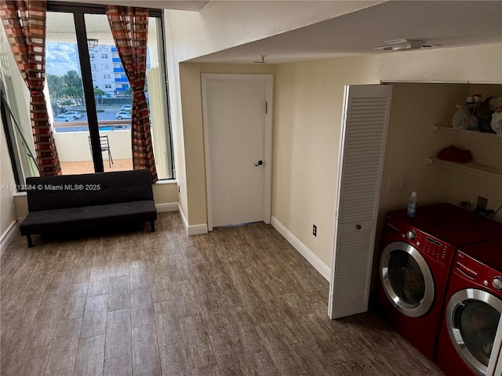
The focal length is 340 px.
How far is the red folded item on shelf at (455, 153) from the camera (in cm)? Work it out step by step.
Edge pixels: (438, 151), (472, 157)
Real size ~ 26.8 cm
Size in the image = sqrt((472 - 438)**2 + (157 - 151)**2) = 35 px
Depth = focal length * real size / size in the image = 340 * 26.8 / 35 = 260.3 cm
